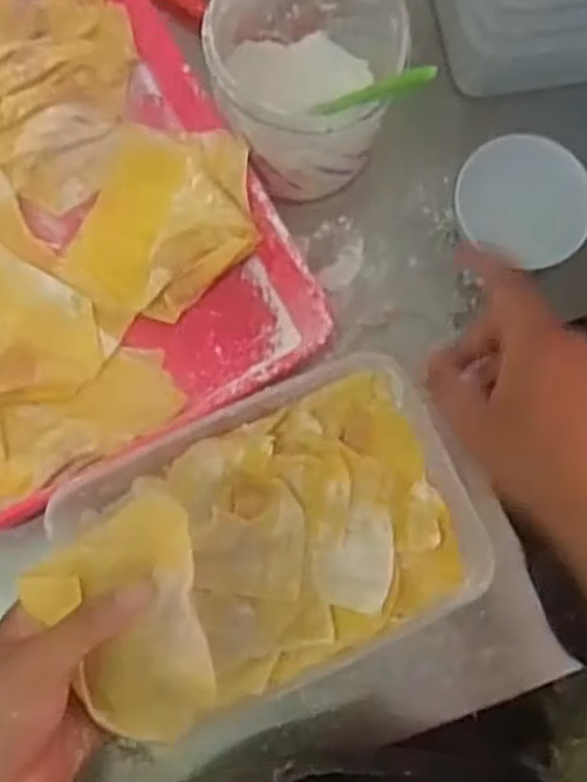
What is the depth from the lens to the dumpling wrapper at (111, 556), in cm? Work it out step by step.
Edges: (83, 532), (203, 718)
True size parallel to the image plane ≈ 10.7 cm
Size in the image = √((203 − 83)² + (718 − 532)²) = 221 px
Focal length ≈ 840 px
Depth = focal length × true size / size in the image = 840 × 10.7 / 221 = 40.7 cm
